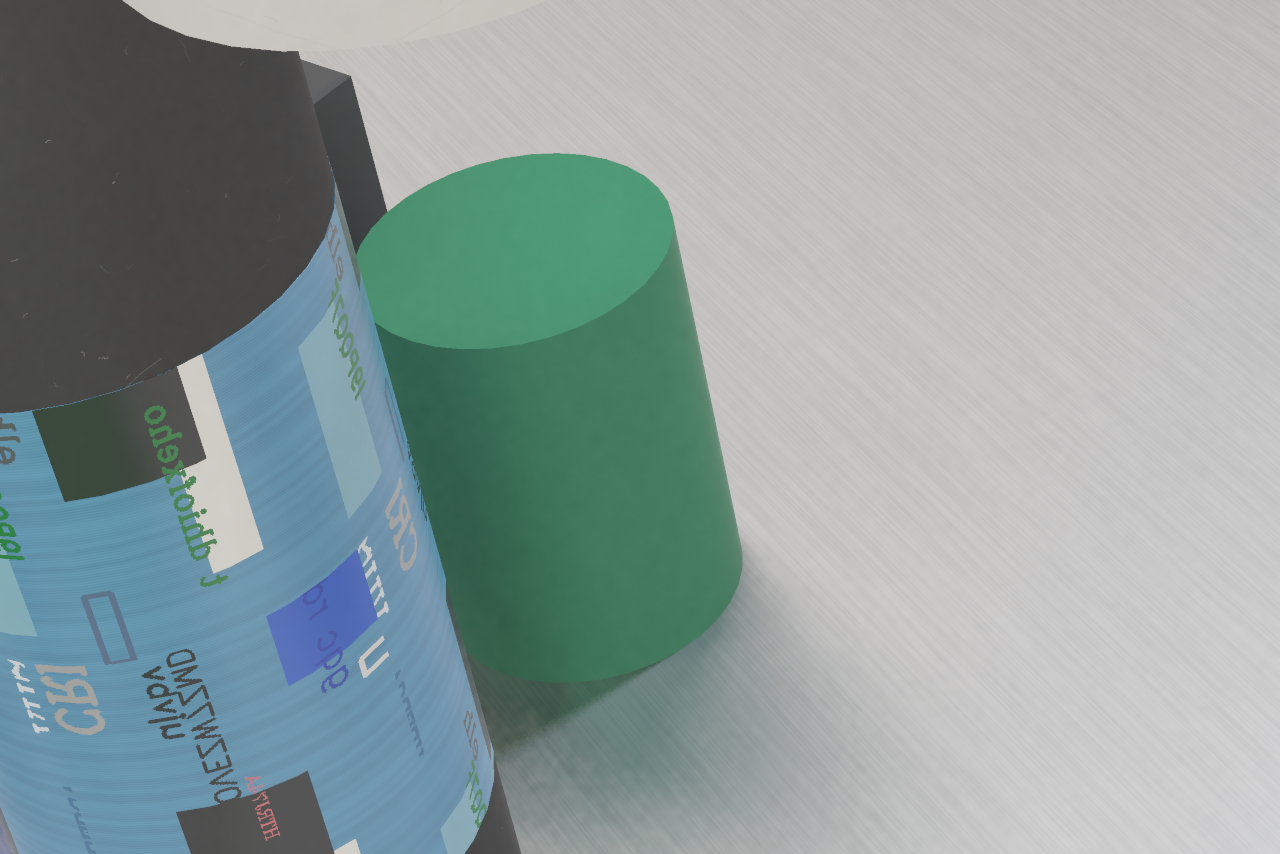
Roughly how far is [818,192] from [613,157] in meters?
0.049

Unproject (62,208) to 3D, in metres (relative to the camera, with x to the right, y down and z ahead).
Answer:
(-0.072, -0.027, 0.446)

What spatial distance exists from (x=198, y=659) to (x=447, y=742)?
0.054 metres

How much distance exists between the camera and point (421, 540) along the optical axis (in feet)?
1.711

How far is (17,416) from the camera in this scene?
0.464 metres

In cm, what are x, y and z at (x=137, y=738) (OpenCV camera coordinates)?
(-7.1, 4.4, 49.9)

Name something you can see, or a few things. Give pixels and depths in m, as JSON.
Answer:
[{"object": "cylinder", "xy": [556, 413], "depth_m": 0.593}]

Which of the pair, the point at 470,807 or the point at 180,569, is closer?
the point at 180,569

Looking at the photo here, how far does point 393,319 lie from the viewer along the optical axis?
59.5 cm

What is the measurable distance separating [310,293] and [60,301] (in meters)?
0.039

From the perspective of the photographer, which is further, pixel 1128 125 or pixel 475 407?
pixel 1128 125

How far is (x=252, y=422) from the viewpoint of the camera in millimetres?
477

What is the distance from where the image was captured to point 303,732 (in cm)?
50.7

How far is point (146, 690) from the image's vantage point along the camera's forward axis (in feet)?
1.621

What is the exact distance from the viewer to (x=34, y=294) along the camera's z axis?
0.452 metres

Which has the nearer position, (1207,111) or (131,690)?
(131,690)

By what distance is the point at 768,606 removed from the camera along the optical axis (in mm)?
636

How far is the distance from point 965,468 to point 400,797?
0.169m
